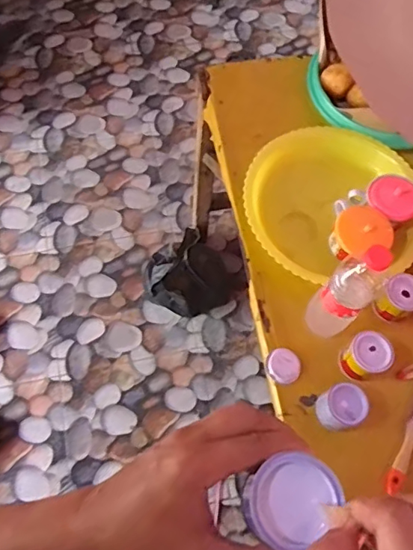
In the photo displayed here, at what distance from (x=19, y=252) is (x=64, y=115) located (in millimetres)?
570

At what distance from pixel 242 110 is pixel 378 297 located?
0.408m

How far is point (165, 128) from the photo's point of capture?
5.936 ft

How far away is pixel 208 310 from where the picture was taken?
5.143 ft

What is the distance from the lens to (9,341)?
1.503 meters

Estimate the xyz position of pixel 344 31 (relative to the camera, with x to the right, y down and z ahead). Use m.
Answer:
(0.269, -0.477, 0.980)

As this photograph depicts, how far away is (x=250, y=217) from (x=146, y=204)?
91.1 centimetres

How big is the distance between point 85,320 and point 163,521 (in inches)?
49.99

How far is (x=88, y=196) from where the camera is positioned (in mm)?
1694

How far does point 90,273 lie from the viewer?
1595mm

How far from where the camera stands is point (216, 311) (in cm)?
156.5

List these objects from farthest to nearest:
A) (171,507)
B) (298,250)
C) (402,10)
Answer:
1. (402,10)
2. (298,250)
3. (171,507)

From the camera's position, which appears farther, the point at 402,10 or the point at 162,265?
the point at 162,265

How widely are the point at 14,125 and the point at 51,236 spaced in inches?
18.98

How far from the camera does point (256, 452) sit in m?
0.338

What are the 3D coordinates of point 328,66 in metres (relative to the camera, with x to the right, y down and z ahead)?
(0.227, -0.389, 0.937)

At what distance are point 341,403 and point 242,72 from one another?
601 millimetres

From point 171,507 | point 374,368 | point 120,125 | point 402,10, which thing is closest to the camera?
point 171,507

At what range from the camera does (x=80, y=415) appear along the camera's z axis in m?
1.435

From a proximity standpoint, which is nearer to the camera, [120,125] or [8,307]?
[8,307]

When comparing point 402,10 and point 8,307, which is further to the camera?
point 8,307

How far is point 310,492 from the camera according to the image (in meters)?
0.329

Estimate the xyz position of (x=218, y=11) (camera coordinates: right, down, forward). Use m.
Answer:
(0.048, -1.078, 2.033)
